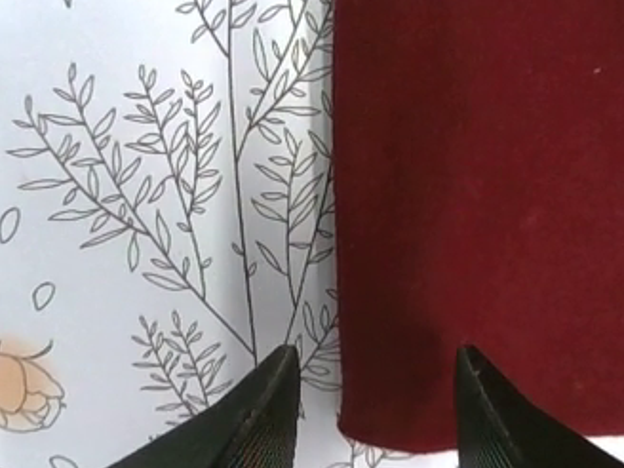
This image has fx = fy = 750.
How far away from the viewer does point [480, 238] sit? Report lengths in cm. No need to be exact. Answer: About 16 centimetres.
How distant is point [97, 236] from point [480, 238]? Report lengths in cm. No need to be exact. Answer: About 8 centimetres.
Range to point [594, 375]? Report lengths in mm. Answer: About 165 millimetres.
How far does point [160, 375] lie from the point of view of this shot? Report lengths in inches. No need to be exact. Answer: About 6 inches.
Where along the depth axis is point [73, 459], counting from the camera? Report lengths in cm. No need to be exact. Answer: About 16 centimetres.
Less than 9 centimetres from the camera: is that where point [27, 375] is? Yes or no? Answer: No.
